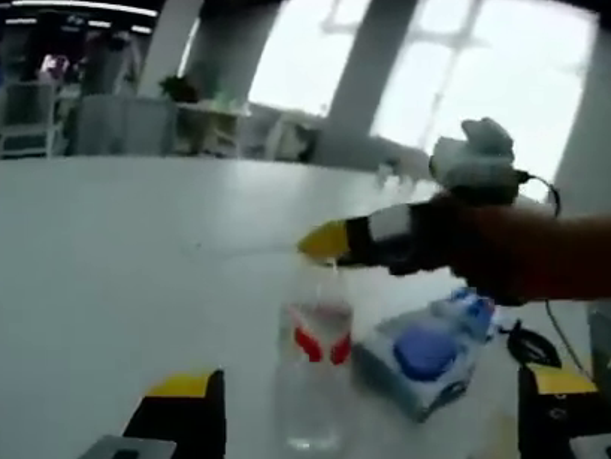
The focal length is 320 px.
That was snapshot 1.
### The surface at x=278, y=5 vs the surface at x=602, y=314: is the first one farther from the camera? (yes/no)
yes

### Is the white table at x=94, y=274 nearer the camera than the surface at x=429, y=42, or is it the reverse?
white table at x=94, y=274

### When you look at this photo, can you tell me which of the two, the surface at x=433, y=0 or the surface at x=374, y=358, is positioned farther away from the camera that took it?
surface at x=433, y=0

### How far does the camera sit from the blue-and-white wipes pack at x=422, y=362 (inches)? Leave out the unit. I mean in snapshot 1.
12.9

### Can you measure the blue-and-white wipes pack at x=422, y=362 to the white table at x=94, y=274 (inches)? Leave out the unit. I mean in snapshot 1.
16.5

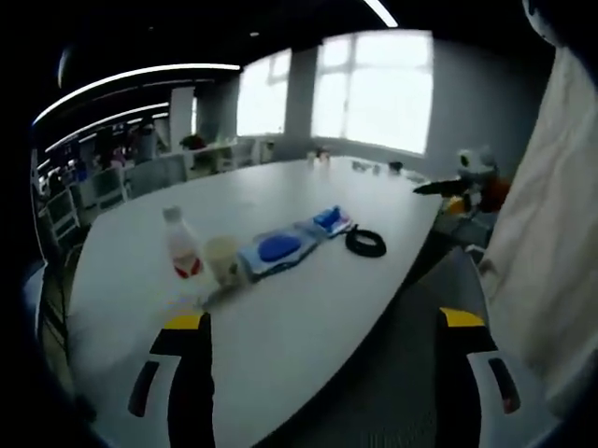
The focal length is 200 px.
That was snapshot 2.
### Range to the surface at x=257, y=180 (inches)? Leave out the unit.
39.0

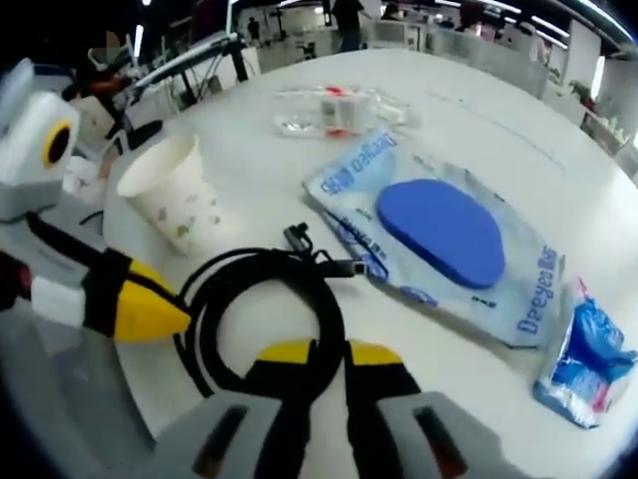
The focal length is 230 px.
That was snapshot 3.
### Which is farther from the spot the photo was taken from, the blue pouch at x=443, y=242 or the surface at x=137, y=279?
blue pouch at x=443, y=242

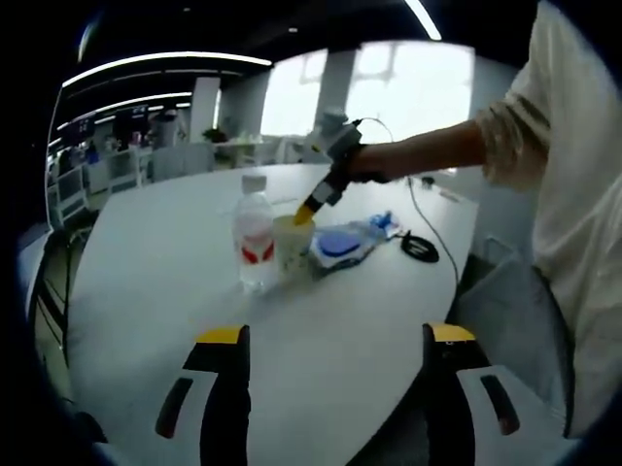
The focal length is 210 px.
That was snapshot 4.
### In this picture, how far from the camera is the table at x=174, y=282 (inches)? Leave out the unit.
10.7

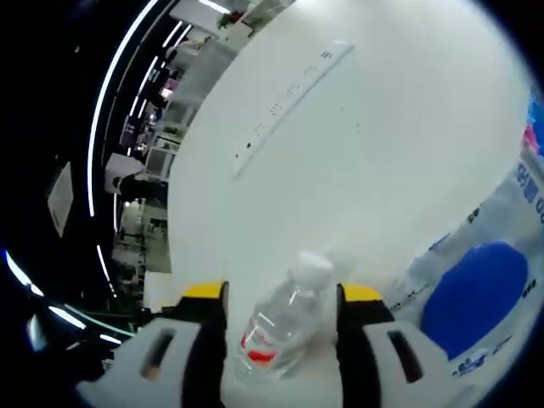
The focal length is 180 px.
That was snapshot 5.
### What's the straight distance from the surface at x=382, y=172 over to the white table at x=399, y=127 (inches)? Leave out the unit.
1.9

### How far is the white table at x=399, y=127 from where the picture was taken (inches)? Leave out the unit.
4.8

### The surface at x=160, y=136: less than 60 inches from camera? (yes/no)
no

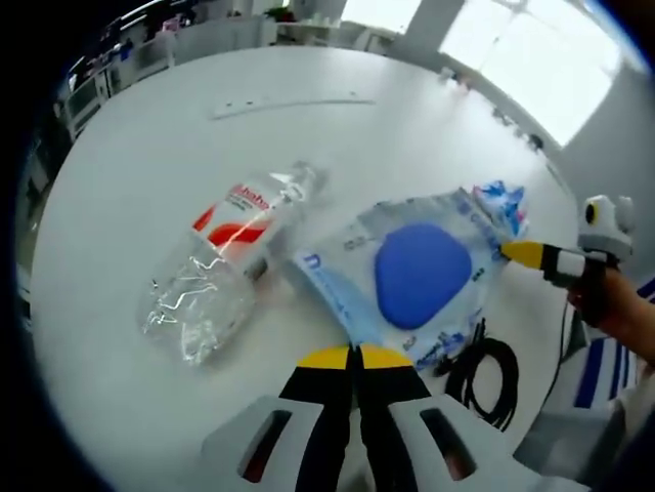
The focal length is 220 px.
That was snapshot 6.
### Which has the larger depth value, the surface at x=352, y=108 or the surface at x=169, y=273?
surface at x=352, y=108

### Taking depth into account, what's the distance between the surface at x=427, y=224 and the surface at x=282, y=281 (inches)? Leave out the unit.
5.3

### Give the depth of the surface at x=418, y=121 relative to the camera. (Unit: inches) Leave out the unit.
13.9

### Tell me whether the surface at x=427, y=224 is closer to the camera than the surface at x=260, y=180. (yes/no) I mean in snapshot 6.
no

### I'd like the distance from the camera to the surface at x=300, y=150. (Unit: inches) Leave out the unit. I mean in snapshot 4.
116.1

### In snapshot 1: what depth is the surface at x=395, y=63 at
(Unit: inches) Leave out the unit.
106.4

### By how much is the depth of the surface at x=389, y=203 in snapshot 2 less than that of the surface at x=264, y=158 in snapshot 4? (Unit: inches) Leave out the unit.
86.4

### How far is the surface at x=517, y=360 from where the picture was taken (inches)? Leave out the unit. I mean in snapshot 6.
6.8

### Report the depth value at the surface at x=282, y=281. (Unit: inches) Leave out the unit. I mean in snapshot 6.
6.1

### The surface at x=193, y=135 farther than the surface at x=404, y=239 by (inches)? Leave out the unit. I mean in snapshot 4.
134.7

